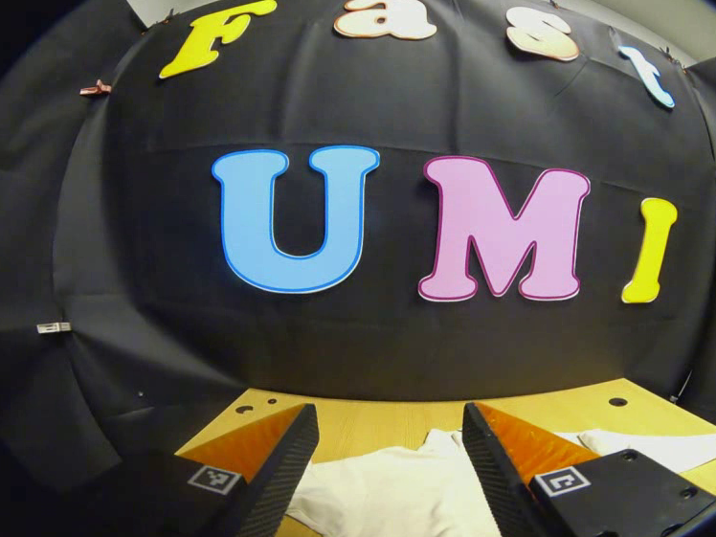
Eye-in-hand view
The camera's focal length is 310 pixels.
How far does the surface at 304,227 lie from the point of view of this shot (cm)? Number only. 57.8
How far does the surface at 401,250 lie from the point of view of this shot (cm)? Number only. 57.3
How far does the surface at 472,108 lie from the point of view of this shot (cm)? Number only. 50.3
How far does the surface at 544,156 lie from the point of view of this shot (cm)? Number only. 50.0
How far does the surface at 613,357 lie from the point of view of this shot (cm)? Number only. 56.8
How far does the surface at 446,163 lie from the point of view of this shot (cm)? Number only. 52.3
